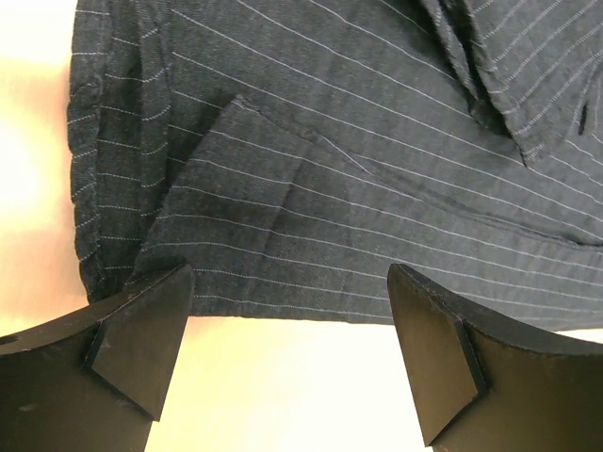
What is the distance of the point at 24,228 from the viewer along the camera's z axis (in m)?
0.129

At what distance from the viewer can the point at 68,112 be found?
0.119 metres

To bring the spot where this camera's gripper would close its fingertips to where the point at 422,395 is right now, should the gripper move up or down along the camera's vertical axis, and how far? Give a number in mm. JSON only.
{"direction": "down", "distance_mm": 34}

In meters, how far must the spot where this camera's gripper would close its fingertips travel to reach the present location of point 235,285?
0.031

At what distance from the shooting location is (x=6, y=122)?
0.116 metres

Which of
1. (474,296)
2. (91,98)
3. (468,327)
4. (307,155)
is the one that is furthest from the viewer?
(474,296)

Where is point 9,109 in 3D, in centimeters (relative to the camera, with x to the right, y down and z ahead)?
(-9.3, -3.9, 11.6)

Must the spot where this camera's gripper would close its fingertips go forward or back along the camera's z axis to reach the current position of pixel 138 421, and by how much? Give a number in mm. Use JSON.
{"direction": "back", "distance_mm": 47}

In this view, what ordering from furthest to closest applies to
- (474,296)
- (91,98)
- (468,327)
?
1. (474,296)
2. (91,98)
3. (468,327)

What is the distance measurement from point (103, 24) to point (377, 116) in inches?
4.26

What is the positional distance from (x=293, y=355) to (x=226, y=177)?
0.359 feet

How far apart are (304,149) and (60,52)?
0.294 feet

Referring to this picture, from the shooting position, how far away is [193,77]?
5.09 inches

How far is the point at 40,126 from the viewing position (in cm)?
12.0

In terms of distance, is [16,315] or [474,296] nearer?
[16,315]

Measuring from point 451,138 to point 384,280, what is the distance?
0.263 feet

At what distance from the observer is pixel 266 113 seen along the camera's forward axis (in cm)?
14.4

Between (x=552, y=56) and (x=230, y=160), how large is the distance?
0.167m

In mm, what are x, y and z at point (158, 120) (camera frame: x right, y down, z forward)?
(-51, -39, 129)

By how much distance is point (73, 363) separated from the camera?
0.243 feet

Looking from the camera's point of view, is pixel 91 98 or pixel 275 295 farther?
pixel 275 295

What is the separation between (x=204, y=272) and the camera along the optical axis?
0.157 metres

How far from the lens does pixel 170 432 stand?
18.9cm

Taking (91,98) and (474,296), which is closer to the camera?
(91,98)

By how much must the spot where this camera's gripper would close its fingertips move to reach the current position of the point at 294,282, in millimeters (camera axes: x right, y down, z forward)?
(1, 9, 28)

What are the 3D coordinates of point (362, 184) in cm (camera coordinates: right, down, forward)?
(2.7, -2.2, 17.2)

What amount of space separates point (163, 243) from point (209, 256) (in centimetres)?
2.0
